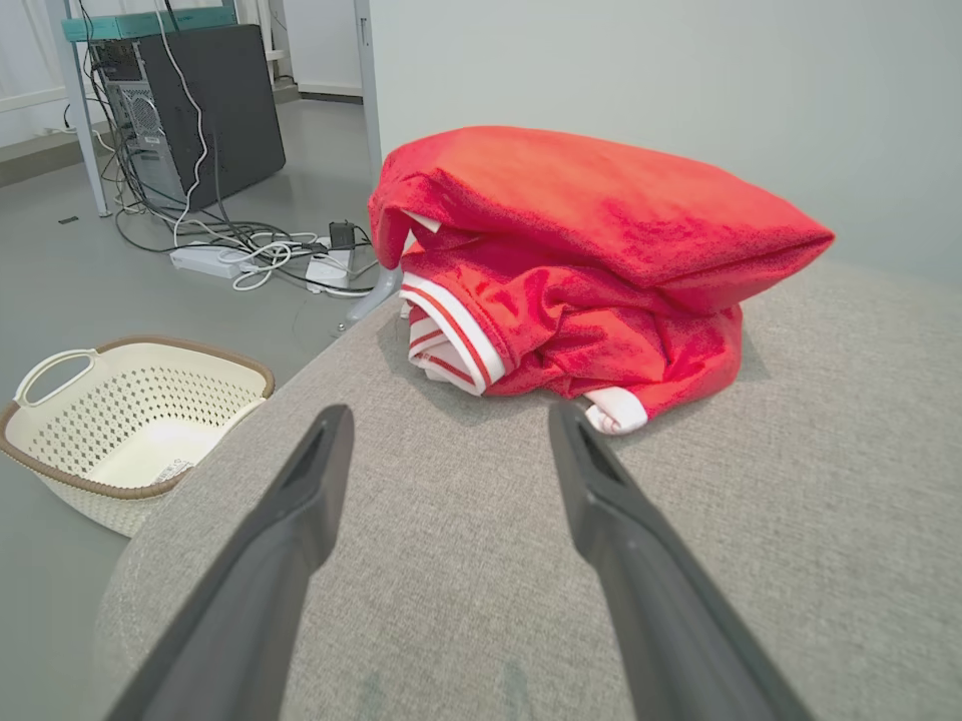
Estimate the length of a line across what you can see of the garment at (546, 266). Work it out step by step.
Actual size ≈ 20.1 cm
Edge pixels: (370, 215), (740, 323)
Size in the image = √((740 - 370)² + (323 - 215)²) = 385 px
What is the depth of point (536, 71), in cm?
65.8
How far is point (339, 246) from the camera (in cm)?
120.3
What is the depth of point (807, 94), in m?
0.54
